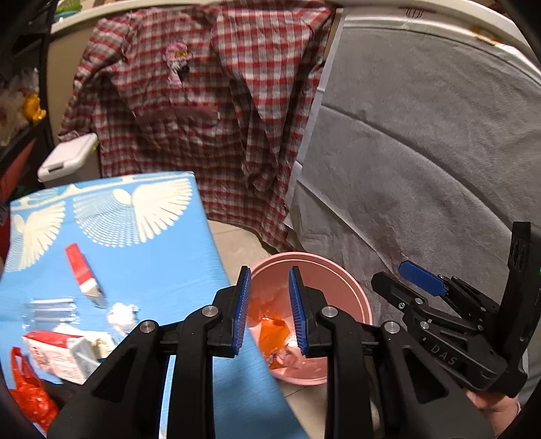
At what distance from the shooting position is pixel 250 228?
2.688 ft

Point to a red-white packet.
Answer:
(81, 270)

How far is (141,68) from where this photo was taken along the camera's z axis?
41.7 centimetres

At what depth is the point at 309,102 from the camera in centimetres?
42.8

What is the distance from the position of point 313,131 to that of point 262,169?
19.1cm

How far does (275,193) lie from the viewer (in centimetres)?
62.6

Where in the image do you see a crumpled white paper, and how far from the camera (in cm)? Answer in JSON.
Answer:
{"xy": [122, 316], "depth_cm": 18.2}

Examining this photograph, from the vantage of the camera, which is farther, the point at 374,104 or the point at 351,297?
the point at 351,297

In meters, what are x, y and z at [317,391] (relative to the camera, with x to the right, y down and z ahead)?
(0.128, 0.472, 0.417)

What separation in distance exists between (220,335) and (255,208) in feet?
2.203

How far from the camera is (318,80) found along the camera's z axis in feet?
1.283

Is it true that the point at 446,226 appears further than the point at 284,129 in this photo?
No

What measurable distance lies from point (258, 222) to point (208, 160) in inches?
11.03

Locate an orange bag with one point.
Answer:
(27, 392)

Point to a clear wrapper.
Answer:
(51, 311)

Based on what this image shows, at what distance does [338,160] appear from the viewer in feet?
1.274

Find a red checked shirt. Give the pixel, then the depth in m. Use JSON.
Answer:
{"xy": [203, 101], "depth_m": 0.507}

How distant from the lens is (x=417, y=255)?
0.870 ft

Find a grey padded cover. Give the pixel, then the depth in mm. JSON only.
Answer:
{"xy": [423, 152], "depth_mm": 233}

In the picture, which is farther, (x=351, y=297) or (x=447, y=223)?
(x=351, y=297)

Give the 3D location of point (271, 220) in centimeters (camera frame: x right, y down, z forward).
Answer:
(0.1, 0.2, 67.0)

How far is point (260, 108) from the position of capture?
0.430 m

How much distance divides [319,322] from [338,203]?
0.365m
